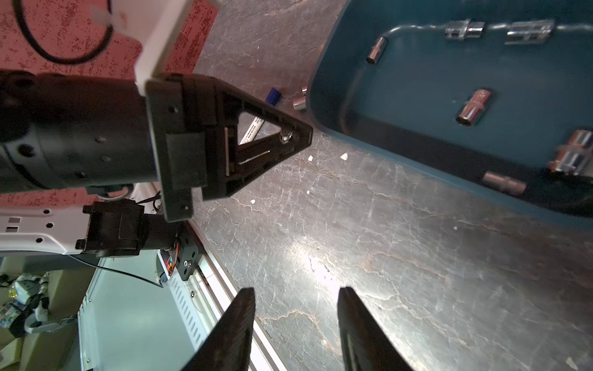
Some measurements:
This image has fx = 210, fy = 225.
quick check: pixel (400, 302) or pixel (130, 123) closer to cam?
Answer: pixel (130, 123)
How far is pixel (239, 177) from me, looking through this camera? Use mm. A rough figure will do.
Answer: 139
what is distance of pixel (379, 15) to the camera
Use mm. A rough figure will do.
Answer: 239
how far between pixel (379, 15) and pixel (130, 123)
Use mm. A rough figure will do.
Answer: 271
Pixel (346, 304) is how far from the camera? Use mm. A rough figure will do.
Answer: 84
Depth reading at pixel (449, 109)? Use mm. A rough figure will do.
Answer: 201
